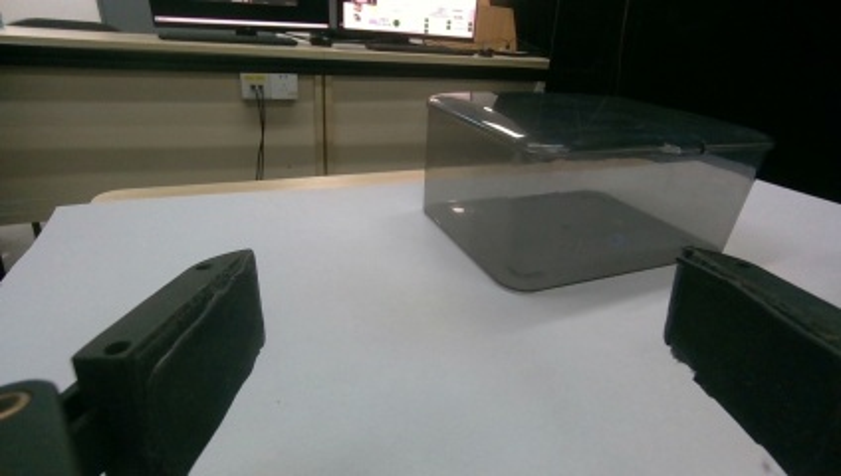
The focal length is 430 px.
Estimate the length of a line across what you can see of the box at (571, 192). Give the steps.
True span: about 25.2 cm
Edge pixels: (425, 189), (744, 196)
Apparent span = sqrt((744 - 425)^2 + (196 - 189)^2) = 319 px
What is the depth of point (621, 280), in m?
0.310
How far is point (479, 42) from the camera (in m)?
1.957
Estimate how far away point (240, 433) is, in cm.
17.5
